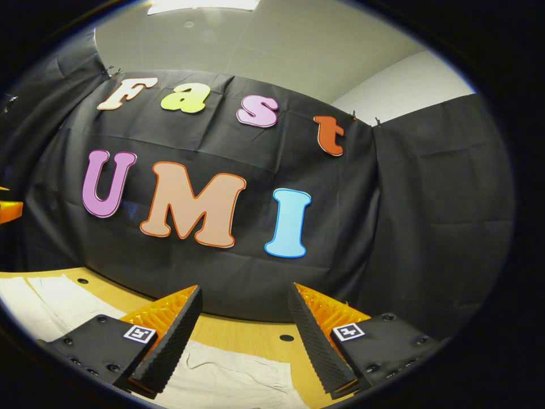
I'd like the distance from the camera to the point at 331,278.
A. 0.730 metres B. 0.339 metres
A
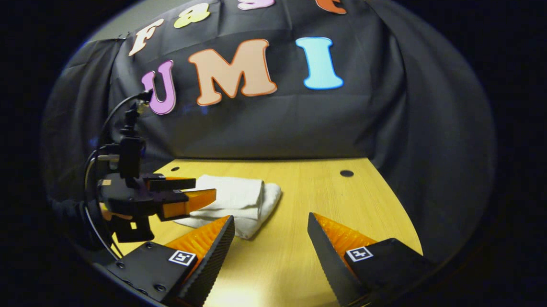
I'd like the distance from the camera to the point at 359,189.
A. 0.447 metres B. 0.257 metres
A
